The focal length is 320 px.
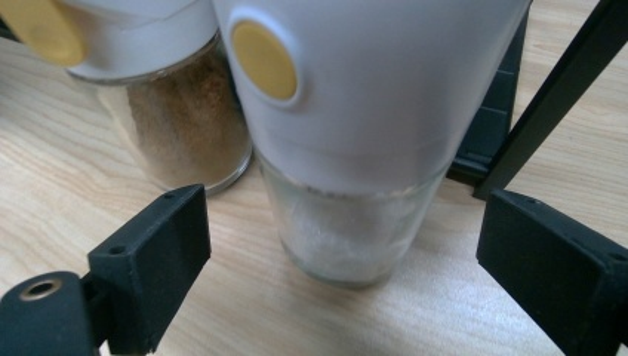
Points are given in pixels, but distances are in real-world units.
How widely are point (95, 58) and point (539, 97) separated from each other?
109mm

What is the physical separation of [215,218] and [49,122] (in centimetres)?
10.6

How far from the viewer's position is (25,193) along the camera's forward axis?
0.135 meters

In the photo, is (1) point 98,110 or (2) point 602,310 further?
(1) point 98,110

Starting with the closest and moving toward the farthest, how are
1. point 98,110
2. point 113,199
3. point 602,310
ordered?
point 602,310 → point 113,199 → point 98,110

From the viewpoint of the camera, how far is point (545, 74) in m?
0.147

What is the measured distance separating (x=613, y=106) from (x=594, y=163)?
3.4 centimetres

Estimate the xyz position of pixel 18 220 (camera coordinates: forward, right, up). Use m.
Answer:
(0.128, -0.118, -0.017)

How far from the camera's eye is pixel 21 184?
0.137 metres

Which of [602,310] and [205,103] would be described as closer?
[602,310]

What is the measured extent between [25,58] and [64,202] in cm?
12.1

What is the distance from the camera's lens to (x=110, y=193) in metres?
0.130

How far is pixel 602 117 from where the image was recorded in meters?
0.134

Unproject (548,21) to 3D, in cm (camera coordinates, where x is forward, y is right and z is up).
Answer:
(16.6, 12.2, 8.1)

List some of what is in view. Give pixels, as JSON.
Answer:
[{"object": "white-capped glass shaker", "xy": [356, 149]}]

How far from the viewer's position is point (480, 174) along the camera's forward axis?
11.1cm

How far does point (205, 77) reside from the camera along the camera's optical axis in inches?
3.40

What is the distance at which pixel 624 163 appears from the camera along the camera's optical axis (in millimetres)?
122
